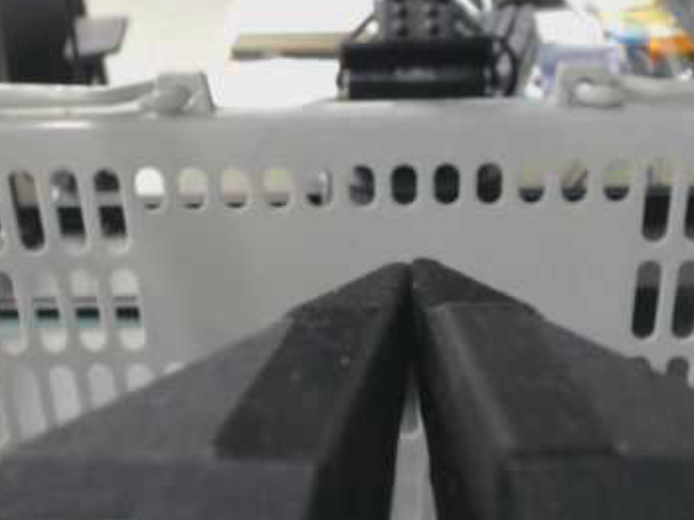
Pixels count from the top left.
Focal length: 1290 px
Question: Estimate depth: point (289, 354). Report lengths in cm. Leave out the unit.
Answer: 11.2

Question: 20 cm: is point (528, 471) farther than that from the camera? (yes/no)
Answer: no

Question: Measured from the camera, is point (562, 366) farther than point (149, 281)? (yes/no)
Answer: no

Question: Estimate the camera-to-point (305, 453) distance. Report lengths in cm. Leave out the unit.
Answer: 8.8

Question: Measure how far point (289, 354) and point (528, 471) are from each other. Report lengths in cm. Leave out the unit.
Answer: 3.3

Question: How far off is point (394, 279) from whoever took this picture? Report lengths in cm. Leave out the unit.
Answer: 14.5

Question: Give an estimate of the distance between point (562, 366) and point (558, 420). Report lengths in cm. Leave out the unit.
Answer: 1.4

